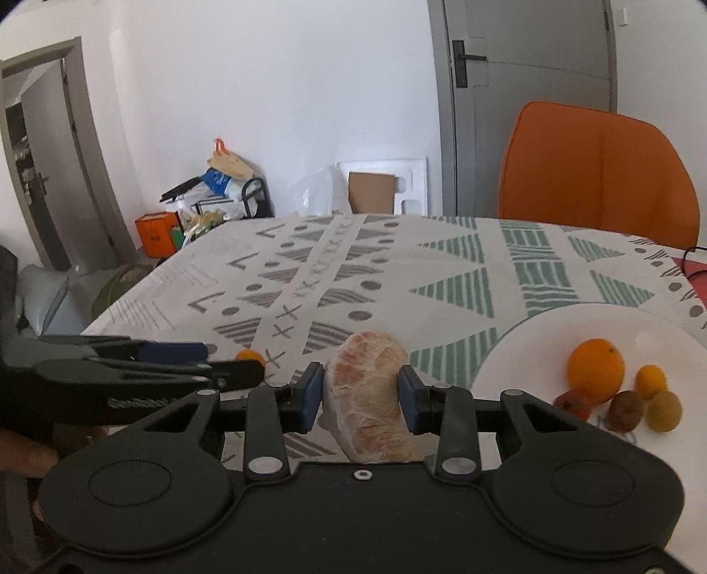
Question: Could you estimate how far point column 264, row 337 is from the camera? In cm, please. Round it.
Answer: 27 centimeters

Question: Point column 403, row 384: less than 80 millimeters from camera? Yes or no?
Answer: No

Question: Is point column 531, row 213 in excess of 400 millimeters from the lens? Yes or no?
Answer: Yes

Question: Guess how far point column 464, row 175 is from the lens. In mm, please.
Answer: 1494 millimeters

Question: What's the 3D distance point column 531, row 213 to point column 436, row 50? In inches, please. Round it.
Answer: 45 inches

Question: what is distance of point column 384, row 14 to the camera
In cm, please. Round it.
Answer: 113 centimeters

